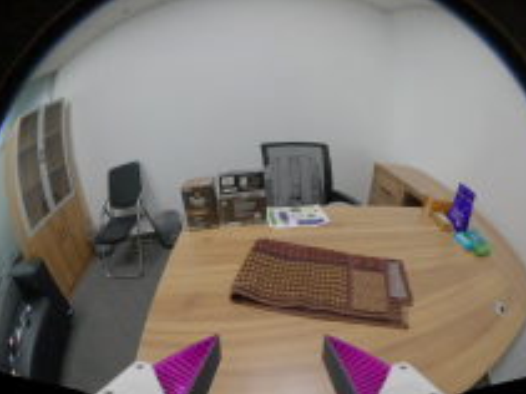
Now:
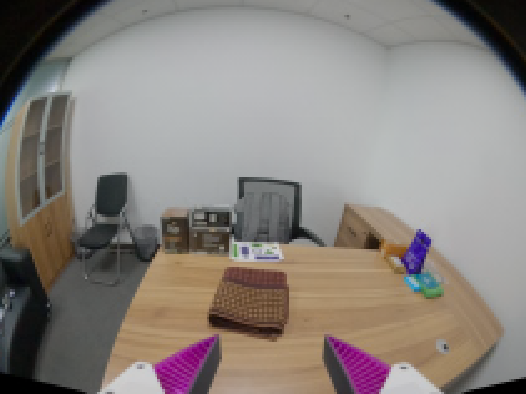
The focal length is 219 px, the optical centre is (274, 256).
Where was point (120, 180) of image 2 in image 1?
[133, 169]
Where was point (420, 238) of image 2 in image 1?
[462, 192]
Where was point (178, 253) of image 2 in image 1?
[206, 228]
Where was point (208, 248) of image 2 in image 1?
[241, 217]
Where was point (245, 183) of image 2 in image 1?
[268, 149]
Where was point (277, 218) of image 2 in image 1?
[309, 181]
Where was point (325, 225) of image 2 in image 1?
[357, 187]
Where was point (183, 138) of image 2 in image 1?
[192, 115]
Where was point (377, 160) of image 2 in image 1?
[399, 118]
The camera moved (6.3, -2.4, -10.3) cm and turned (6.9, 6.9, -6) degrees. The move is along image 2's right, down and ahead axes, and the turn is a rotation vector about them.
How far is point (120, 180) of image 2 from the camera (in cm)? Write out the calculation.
In image 1: (133, 169)
Lens distortion: too large to triangulate
Estimated depth ≈ 144.5 cm
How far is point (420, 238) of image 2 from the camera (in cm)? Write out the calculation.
In image 1: (462, 192)
Lens distortion: too large to triangulate
Estimated depth ≈ 81.8 cm
